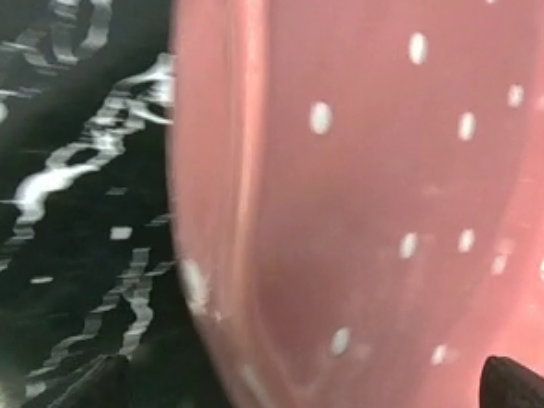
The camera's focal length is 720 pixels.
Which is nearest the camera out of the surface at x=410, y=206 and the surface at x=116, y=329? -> The surface at x=410, y=206
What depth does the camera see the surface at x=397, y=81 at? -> 0.138 meters
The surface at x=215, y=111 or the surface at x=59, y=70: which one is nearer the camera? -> The surface at x=215, y=111
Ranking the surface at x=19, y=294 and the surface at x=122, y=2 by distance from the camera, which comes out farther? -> The surface at x=122, y=2
